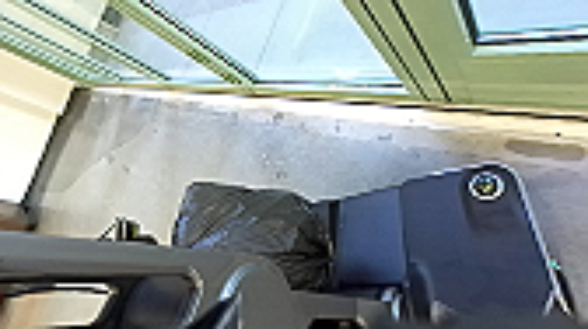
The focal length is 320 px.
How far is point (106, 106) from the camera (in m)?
3.014
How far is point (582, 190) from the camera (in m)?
0.732
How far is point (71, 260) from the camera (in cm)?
23.8
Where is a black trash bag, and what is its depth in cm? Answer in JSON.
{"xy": [260, 222], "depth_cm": 57.7}
